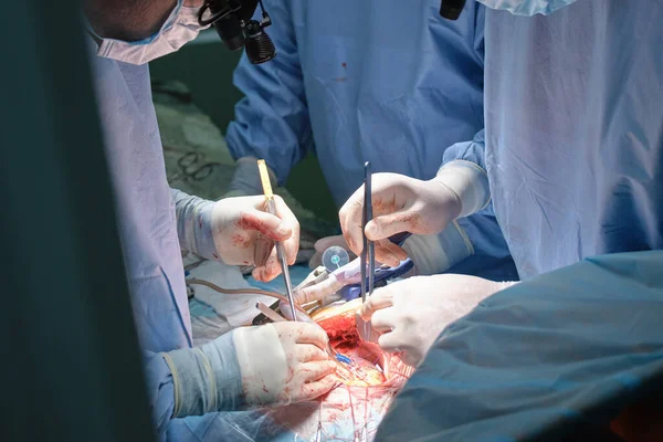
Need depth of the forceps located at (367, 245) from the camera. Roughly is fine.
Approx. 127cm
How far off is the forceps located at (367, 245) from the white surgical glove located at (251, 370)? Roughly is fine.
Approx. 27cm
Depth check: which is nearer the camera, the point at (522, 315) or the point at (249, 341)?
The point at (522, 315)
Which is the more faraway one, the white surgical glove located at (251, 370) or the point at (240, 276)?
The point at (240, 276)
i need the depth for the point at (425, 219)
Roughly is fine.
Approx. 128cm
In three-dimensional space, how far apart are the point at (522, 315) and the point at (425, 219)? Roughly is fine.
Approx. 42cm
